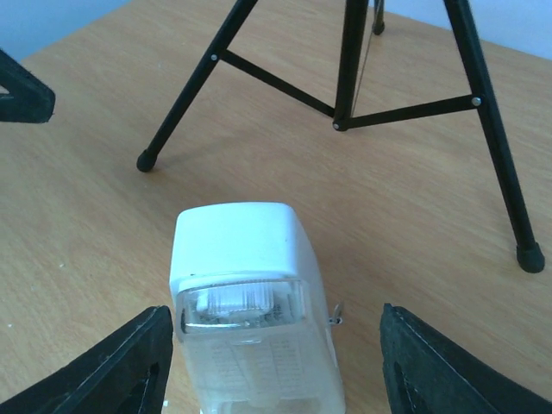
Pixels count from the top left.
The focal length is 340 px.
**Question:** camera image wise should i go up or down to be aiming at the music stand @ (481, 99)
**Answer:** Up.

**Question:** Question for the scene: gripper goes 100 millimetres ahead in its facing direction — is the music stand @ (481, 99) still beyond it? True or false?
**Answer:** True.

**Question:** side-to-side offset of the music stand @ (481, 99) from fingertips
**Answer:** Right 141 millimetres.

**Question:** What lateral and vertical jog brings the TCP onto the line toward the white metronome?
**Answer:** Left 6 millimetres and down 1 millimetre.

